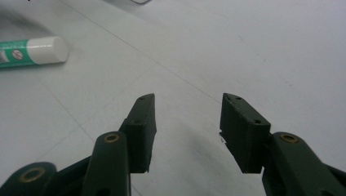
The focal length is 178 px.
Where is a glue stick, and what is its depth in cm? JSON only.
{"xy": [32, 50], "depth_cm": 16.9}
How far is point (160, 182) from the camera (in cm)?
12.2
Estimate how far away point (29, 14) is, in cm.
24.6
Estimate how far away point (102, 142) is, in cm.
6.6
